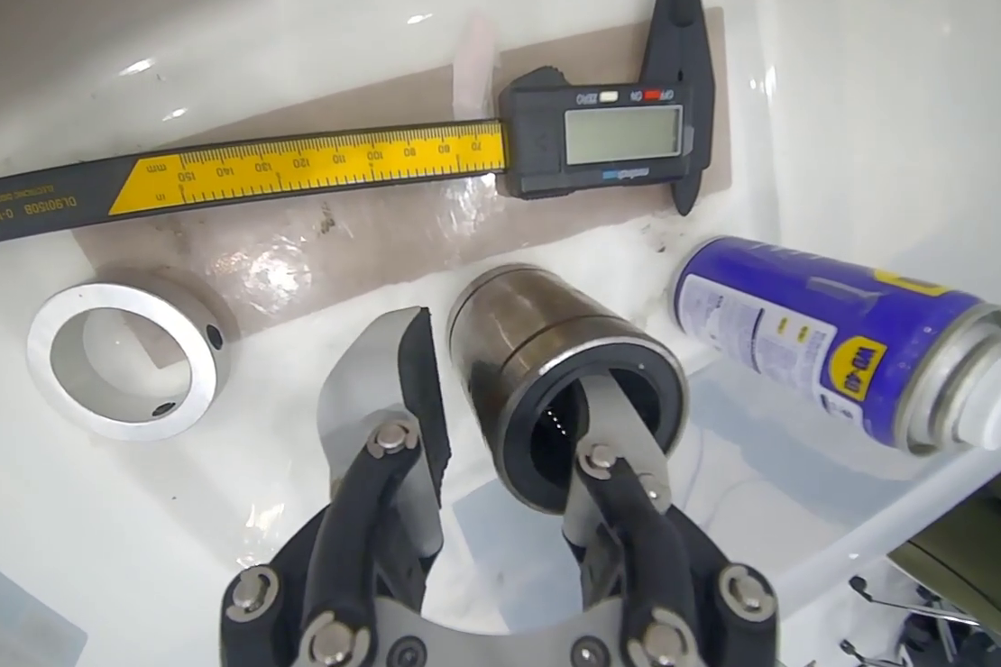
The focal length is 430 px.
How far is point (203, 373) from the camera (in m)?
0.12
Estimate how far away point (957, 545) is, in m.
0.68
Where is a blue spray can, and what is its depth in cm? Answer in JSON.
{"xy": [922, 364], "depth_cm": 9.6}
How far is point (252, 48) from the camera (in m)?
0.11
